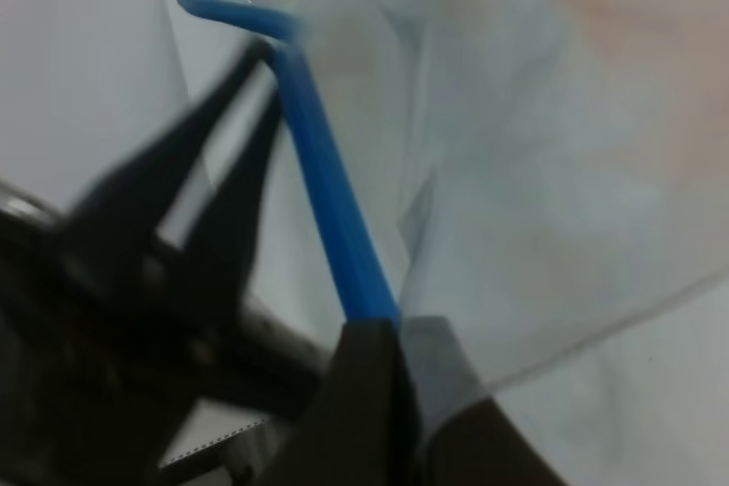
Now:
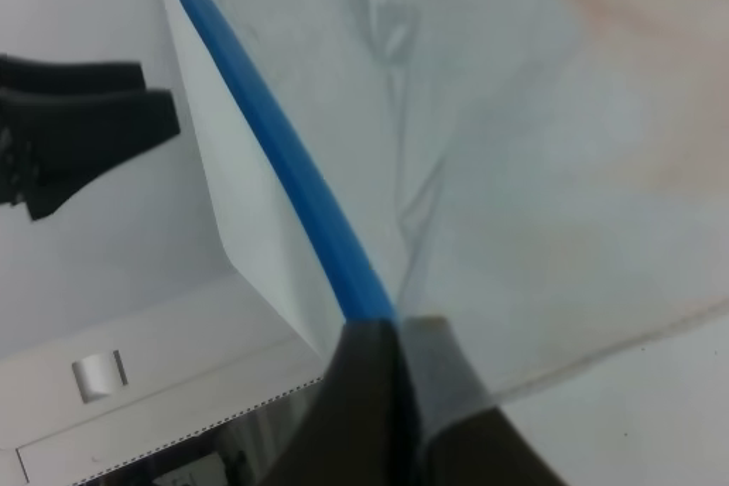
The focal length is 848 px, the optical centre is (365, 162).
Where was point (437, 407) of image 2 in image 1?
on the gripper
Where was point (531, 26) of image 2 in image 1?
[533, 38]
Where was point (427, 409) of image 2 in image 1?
on the gripper
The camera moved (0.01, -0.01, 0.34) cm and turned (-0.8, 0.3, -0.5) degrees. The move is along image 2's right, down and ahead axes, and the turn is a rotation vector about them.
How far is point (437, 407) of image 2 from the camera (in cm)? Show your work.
Match in image 1: it moves with the camera, so can't triangulate
Depth: about 9.2 cm
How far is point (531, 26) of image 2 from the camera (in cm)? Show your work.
Match in image 1: (533, 38)
Lens distortion: small
With the camera's turn undone = (533, 38) rotated by (0.8, -0.3, 0.5) degrees = (530, 27)
Shift in x = 530 - 531 = -1 px, too small to triangulate
Depth: about 24.7 cm
